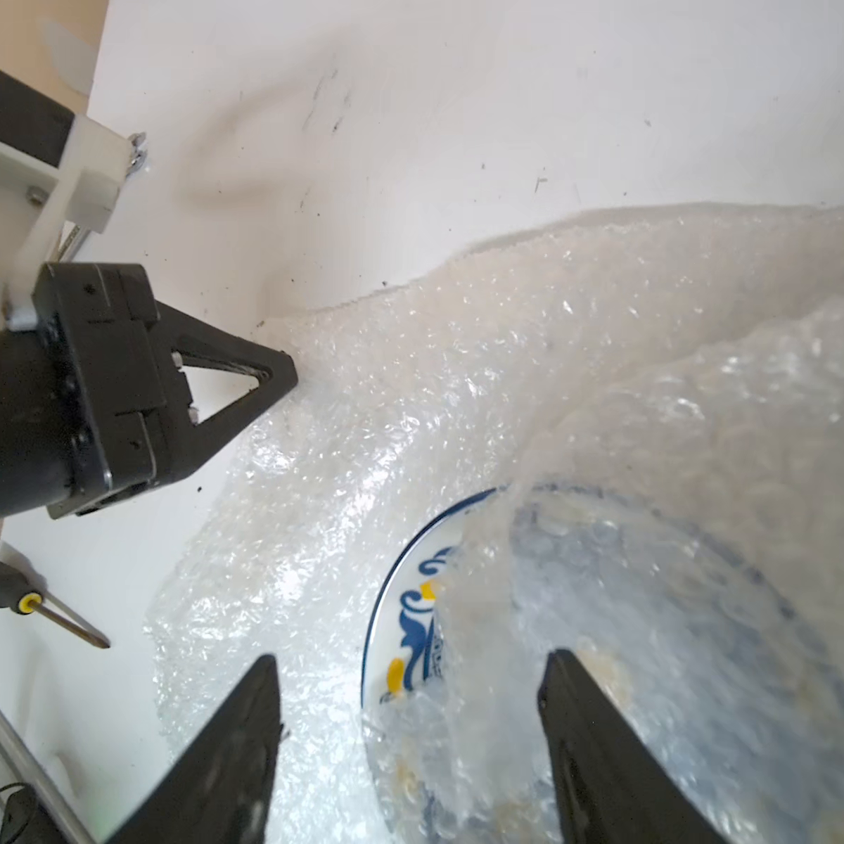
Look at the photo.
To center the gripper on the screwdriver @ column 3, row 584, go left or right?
Left
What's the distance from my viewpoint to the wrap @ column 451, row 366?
Around 203 millimetres
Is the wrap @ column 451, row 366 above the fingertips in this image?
Yes
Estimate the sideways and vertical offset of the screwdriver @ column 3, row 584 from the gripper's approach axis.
314 millimetres to the left / 188 millimetres down
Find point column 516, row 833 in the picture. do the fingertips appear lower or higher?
Higher
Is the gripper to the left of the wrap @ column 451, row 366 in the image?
Yes
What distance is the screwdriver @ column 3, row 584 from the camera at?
Around 370 millimetres
